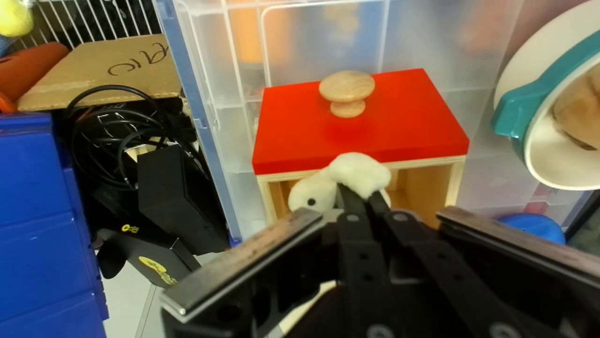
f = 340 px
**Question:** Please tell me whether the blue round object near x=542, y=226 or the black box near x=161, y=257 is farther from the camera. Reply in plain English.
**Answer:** Between the blue round object near x=542, y=226 and the black box near x=161, y=257, the greater distance from the camera belongs to the black box.

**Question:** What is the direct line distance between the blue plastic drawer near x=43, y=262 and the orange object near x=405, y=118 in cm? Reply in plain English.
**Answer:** The estimated distance from the orange object near x=405, y=118 to the blue plastic drawer near x=43, y=262 is 44.4 cm.

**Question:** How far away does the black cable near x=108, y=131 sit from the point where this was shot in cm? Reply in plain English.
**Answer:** The camera depth at the black cable near x=108, y=131 is 43.4 cm.

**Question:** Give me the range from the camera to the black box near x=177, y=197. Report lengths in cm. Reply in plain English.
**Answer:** The black box near x=177, y=197 sits 41.6 cm from the camera.

